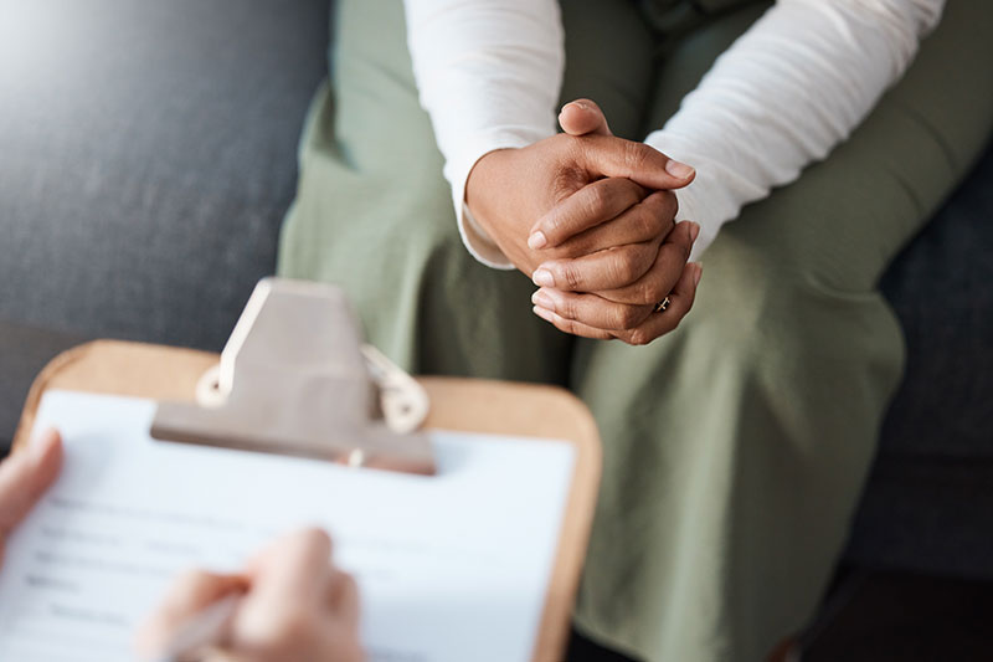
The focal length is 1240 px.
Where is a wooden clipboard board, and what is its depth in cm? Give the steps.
Pixel: (446, 415)
Endpoints: (58, 355), (595, 494)
Size in pixels = sqrt((595 - 58)^2 + (494 - 355)^2) = 555 px
Real size: about 22.5 cm
Distance from the camera = focal length * real size / size in pixels = 1240 * 22.5 / 555 = 50.3 cm
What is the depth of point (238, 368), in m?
0.505
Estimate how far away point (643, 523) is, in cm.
64.8
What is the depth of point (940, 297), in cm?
64.9
